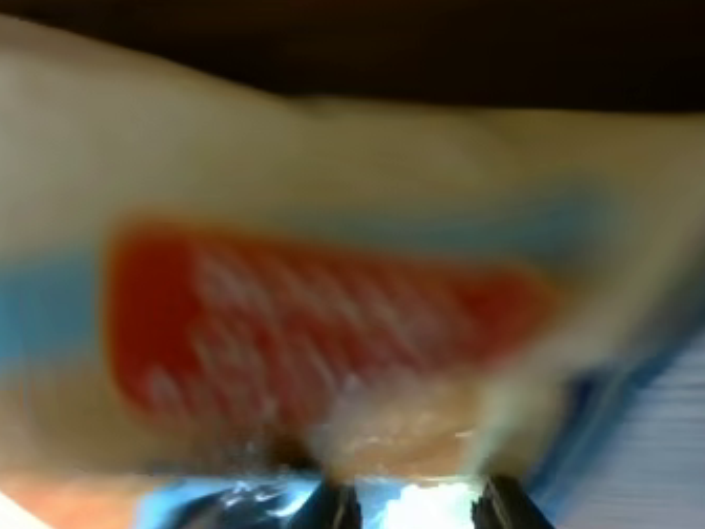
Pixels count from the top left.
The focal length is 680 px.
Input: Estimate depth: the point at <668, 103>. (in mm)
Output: That's 60 mm.
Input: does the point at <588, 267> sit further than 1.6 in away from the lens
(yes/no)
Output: yes
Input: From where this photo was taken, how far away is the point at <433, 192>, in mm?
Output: Depth: 75 mm.
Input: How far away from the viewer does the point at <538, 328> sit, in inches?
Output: Depth: 3.3 in.
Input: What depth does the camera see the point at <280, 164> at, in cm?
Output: 7.7 cm.
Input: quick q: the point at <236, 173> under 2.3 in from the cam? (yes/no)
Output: no
